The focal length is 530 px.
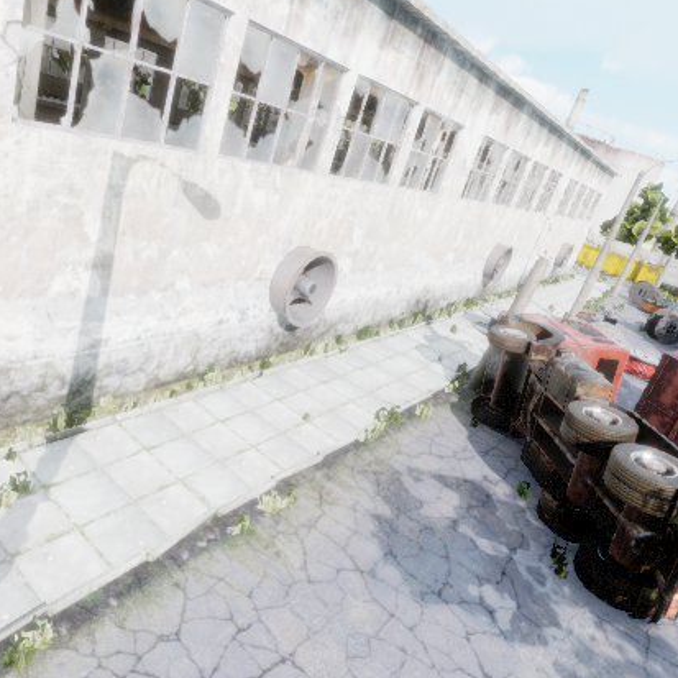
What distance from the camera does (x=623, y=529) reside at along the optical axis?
411 inches

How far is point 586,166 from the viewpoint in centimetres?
3849

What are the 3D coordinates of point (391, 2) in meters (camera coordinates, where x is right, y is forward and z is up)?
(1.26, 12.52, 8.33)

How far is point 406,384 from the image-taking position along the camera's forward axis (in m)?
16.7

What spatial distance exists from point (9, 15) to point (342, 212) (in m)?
9.87

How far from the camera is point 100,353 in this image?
1008 cm

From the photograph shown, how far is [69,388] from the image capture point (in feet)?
32.3

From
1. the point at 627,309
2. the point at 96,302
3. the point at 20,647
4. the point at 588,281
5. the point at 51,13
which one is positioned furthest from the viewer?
the point at 627,309

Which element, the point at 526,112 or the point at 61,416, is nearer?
the point at 61,416

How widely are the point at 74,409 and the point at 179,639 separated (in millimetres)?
5217

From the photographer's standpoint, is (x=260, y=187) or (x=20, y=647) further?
(x=260, y=187)

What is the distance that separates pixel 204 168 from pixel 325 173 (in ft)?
13.9

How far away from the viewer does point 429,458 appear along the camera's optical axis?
516 inches

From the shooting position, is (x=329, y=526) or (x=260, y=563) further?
(x=329, y=526)

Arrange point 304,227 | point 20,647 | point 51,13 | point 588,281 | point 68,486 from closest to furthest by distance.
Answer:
point 20,647 < point 68,486 < point 304,227 < point 51,13 < point 588,281

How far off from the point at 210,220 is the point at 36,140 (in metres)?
4.10

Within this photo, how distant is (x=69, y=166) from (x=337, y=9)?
23.1 feet

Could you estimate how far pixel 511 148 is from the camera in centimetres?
2416

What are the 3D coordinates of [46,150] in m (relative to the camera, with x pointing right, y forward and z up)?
(-4.47, 7.38, 2.89)

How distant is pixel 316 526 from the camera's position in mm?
9672

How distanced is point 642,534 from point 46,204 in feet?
37.7

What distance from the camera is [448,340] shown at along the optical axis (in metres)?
22.2

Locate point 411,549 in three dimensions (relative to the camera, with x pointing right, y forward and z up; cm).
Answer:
(123, 1001, -373)
